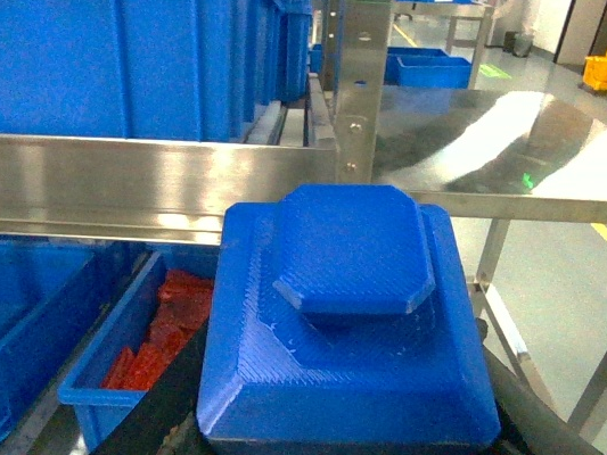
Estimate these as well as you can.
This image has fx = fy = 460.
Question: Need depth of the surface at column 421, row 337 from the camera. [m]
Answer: Maybe 0.065 metres.

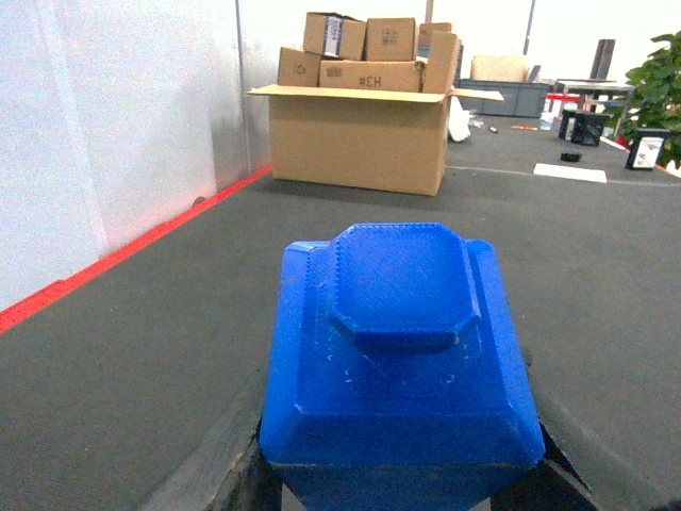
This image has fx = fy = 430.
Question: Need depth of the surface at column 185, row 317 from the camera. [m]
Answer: Maybe 0.587 metres.

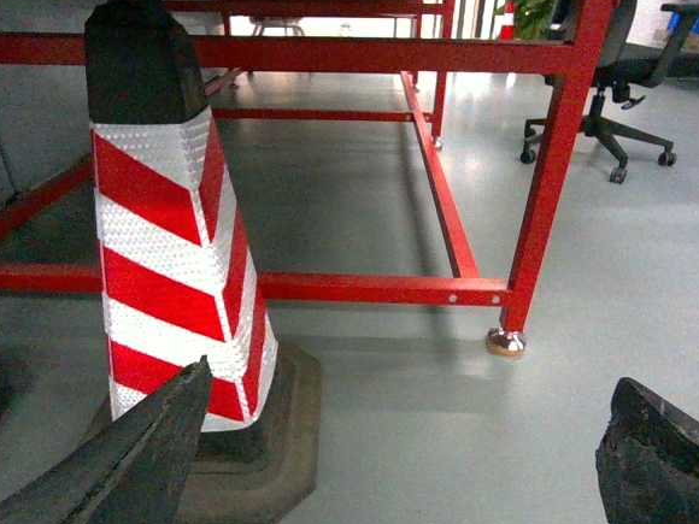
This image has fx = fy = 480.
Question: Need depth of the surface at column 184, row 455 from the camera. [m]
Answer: Maybe 0.079 metres.

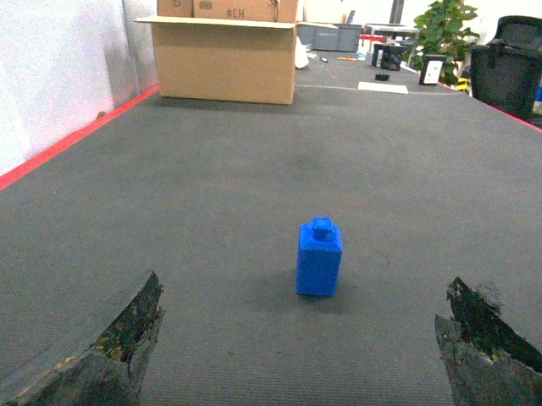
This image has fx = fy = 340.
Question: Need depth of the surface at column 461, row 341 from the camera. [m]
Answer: Maybe 0.091 metres.

